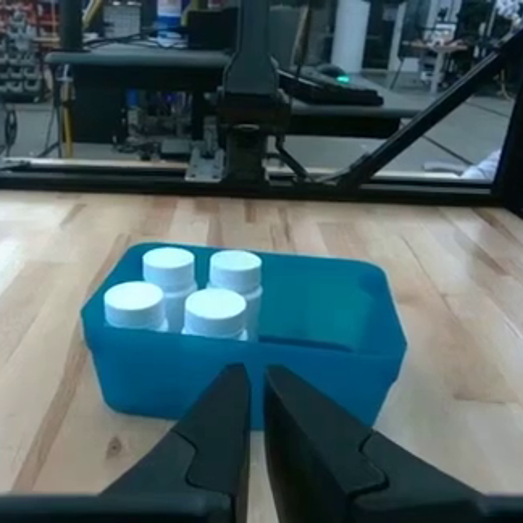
is the bottle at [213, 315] left or right of the teal-blue basket at [331, 336] in this picture?
A: left
B: right
A

Picture the gripper moving 300 millimeters forward the way it points: would its fingertips end up short of the bottle?
A: Yes
B: No
B

